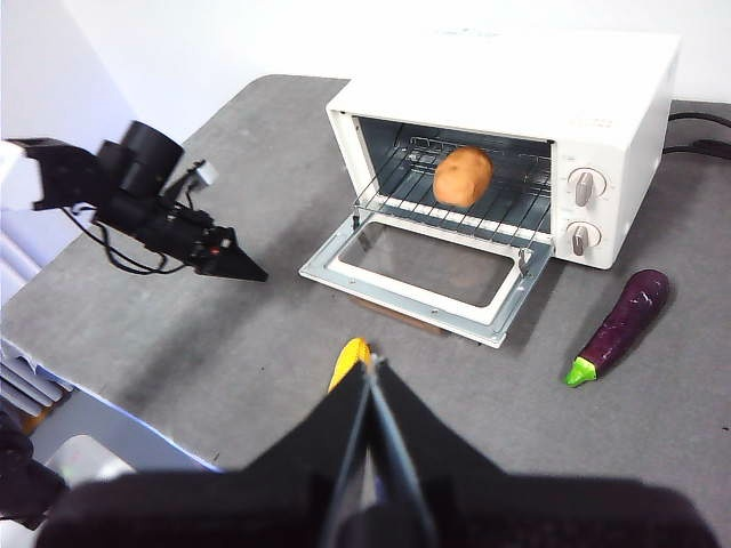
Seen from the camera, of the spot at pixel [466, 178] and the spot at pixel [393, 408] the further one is the spot at pixel [466, 178].
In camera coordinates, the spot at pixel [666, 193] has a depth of 69.1 cm.
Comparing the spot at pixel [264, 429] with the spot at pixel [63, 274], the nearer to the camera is the spot at pixel [264, 429].
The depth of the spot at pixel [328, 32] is 104.8 cm.
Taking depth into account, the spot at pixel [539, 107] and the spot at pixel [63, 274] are 80.2 cm apart.
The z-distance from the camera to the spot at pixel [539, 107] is 53.5 cm.
